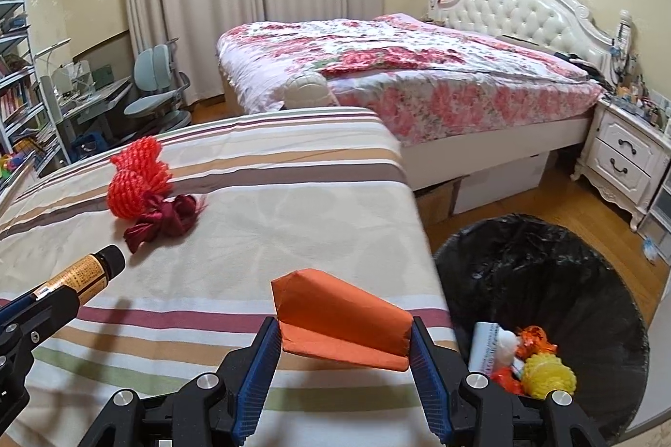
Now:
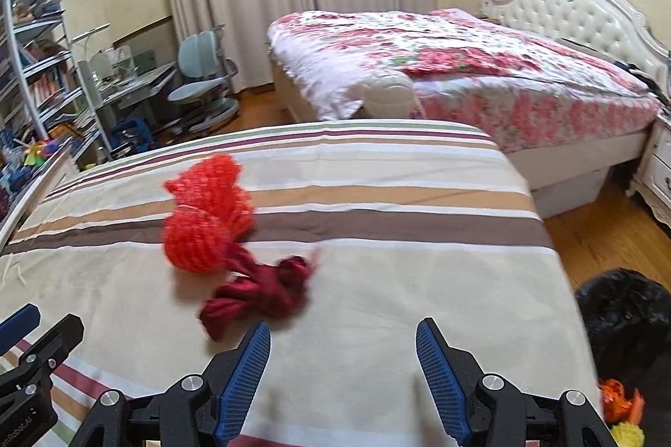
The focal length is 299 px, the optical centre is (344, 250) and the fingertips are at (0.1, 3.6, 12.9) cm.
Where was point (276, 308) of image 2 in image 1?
[172, 228]
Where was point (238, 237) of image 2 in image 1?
[160, 197]
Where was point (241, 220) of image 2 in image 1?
[161, 183]
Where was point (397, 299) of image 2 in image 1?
[256, 219]
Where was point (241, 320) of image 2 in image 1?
[151, 241]
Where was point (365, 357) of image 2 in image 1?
[225, 253]
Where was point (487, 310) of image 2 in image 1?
[324, 222]
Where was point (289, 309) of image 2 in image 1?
[182, 230]
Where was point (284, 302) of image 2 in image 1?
[177, 223]
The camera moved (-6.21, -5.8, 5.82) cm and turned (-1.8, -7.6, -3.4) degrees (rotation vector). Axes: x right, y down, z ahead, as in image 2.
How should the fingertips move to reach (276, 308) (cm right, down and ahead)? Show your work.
Same point in image 1: (172, 228)
Lens distortion: too large to triangulate
Depth by eye ≈ 14.7 cm
Right of the camera ≈ -3.4 cm
Down from the camera ≈ 3.0 cm
Offset = (right, down, depth) - fingertips = (-3.4, 3.0, 14.7) - (0.1, 3.6, 12.9) = (-3.5, -0.6, 1.8) cm
Between the fingers? no
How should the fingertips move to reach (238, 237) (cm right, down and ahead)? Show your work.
Same point in image 1: (160, 197)
Lens distortion: too large to triangulate
Depth by eye ≈ 19.8 cm
Right of the camera ≈ -7.3 cm
Down from the camera ≈ -0.9 cm
Offset = (right, down, depth) - fingertips = (-7.3, -0.9, 19.8) - (0.1, 3.6, 12.9) = (-7.4, -4.5, 6.9) cm
Between the fingers? no
